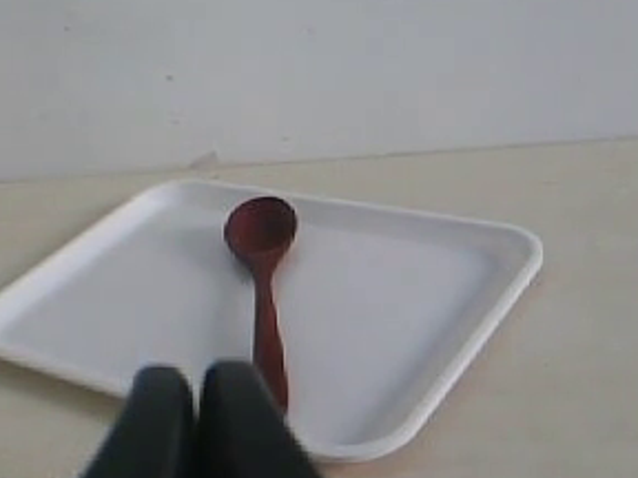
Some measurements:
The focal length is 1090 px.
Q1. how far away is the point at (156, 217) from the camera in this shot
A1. 667 mm.

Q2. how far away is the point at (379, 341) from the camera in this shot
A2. 522 mm.

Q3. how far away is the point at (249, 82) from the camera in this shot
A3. 686 mm.

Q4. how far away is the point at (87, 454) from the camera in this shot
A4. 480 mm.

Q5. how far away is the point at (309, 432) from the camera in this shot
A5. 471 mm.

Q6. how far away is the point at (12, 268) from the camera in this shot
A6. 642 mm.

